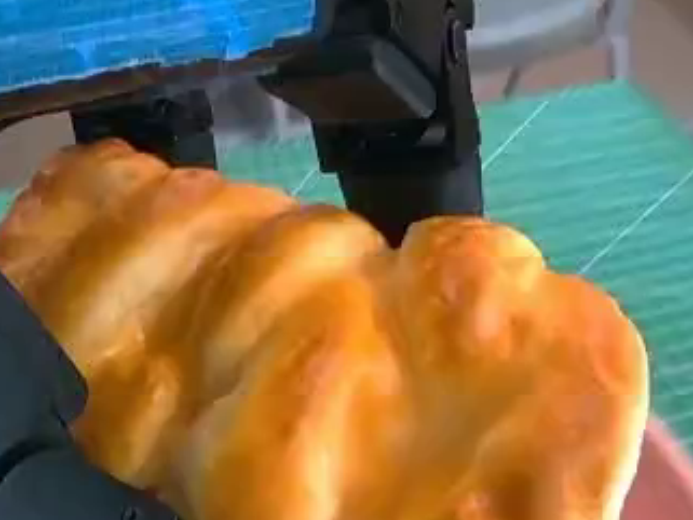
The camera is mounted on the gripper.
the spot at (72, 26) to the spot at (571, 182) straight line (cm) = 37.7
sensor-to-spot at (426, 160) distance (cm) = 13.2
the spot at (324, 197) or the spot at (72, 26) farther away = spot at (324, 197)
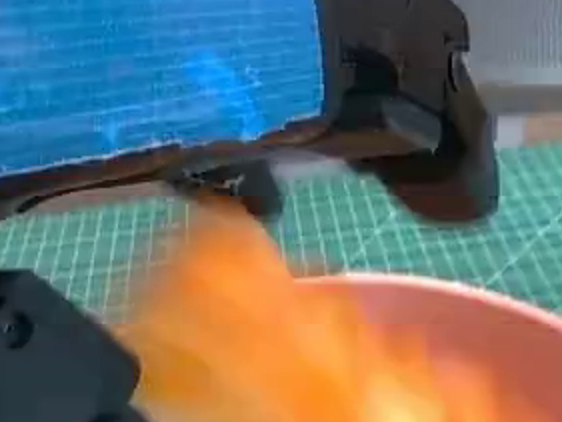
the spot at (503, 13) to the spot at (531, 349) straight line (cm) = 86.3
sensor-to-spot at (93, 269) distance (cm) = 39.7
the spot at (503, 13) or the spot at (533, 413) farther away = spot at (503, 13)
